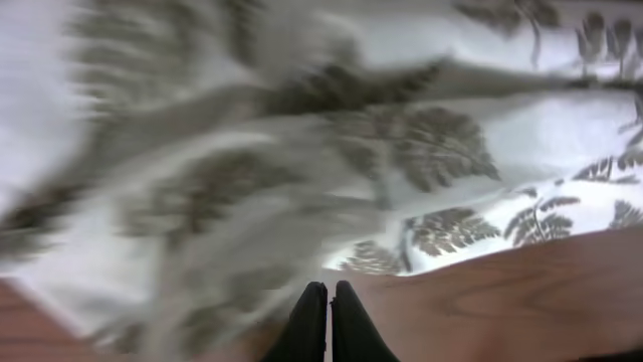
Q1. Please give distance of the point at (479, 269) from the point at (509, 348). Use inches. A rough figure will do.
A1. 7 inches

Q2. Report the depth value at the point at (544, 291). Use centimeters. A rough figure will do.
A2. 32 centimeters

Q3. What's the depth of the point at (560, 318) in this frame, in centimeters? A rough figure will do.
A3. 36 centimeters

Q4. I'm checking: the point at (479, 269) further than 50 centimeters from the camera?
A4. no

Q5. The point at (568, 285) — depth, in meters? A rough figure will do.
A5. 0.32 meters

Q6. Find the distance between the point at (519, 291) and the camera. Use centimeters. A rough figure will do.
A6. 31 centimeters

